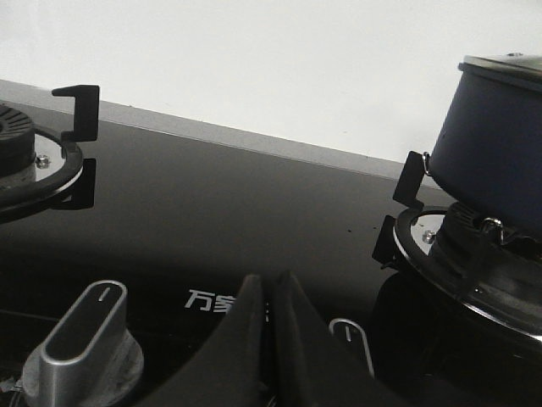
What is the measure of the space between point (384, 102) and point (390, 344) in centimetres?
39.1

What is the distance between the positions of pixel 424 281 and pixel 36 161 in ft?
1.015

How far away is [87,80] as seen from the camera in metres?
0.545

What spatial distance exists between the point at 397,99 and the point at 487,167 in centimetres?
31.9

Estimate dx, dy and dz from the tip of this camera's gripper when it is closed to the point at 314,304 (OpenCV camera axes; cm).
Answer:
(2.6, 3.8, 13.7)

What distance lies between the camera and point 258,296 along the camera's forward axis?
0.098 metres

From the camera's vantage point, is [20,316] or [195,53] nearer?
[20,316]

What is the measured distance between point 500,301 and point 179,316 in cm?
20.8

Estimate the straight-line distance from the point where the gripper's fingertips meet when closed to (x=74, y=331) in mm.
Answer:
74

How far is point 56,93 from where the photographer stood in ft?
1.158

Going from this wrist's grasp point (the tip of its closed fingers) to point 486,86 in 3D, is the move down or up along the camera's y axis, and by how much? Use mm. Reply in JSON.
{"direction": "up", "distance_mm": 95}

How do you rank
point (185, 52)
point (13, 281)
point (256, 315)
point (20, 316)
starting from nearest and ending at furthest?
point (256, 315), point (20, 316), point (13, 281), point (185, 52)

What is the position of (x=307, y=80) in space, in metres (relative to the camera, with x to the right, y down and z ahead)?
(0.048, -0.138, 0.547)

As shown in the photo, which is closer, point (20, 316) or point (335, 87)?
point (20, 316)

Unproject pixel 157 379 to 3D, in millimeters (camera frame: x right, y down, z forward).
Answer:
(-49, 84, 183)

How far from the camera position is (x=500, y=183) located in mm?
252

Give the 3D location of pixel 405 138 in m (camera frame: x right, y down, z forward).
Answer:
(0.185, -0.067, 0.580)

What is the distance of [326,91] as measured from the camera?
553mm

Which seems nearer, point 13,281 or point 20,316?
point 20,316

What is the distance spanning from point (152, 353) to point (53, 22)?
0.473 meters

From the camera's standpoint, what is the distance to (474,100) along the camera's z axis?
10.52 inches

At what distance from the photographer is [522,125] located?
23.9 centimetres

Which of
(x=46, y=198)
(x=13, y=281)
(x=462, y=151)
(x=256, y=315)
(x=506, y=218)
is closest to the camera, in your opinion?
(x=256, y=315)

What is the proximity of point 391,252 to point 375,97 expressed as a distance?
0.284 metres

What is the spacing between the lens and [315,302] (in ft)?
0.836

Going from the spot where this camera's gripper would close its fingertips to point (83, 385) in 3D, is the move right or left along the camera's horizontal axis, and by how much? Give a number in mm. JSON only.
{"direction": "left", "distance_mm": 62}

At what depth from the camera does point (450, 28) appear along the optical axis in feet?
1.715
